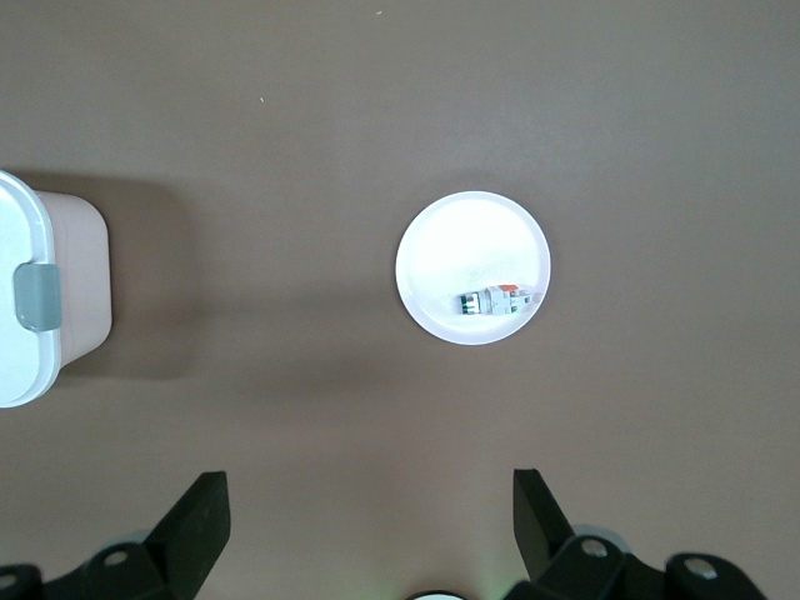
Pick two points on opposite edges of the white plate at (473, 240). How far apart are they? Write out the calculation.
Physical size: about 18.5 cm
Edges: (473, 191), (473, 344)
Size in the image = 344 - 191 = 153 px
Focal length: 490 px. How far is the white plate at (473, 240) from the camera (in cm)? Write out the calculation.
Distance = focal length * physical size / size in the image = 490 * 18.5 / 153 = 59.2 cm
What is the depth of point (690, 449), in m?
0.63
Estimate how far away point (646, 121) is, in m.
0.56
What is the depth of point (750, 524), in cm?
64.9
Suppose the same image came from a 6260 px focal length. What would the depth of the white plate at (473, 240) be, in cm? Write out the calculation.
Distance = focal length * physical size / size in the image = 6260 * 18.5 / 153 = 756.9 cm
